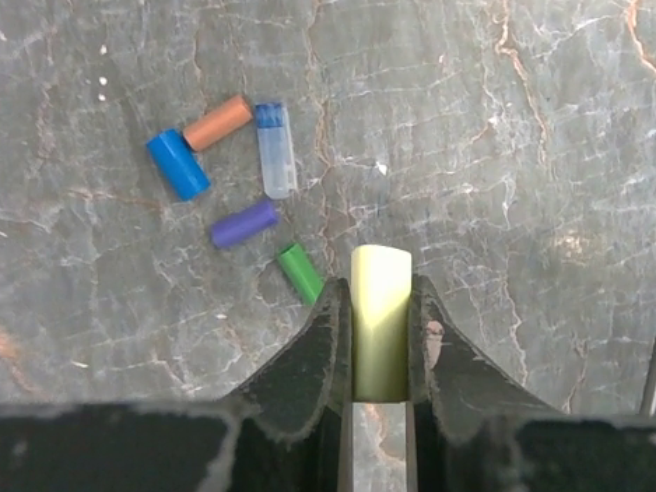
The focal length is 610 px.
Depth reading at the spot at pixel column 536, row 113? Tell me briefly.
=> About 0.284 metres.
What is the direct line distance between the spot at pixel column 9, row 319 and the spot at pixel column 613, row 169? Tell me briefly.
=> I'd say 0.303 metres.
distance from camera to the spot at pixel column 477, row 153? Tell me briefly.
=> It's roughly 0.288 metres from the lens.
In three-dimensional space, how far apart are the spot at pixel column 239, row 69 and the spot at pixel column 141, row 3? Tell me briefly.
=> Around 0.050 metres, point to point.
I'd like the distance from the camera to the spot at pixel column 9, row 319. Tell me briefly.
=> Close to 0.303 metres.
How far away does the spot at pixel column 141, row 3 sit from the point where this was shot? Tell me briefly.
=> Maybe 0.270 metres.
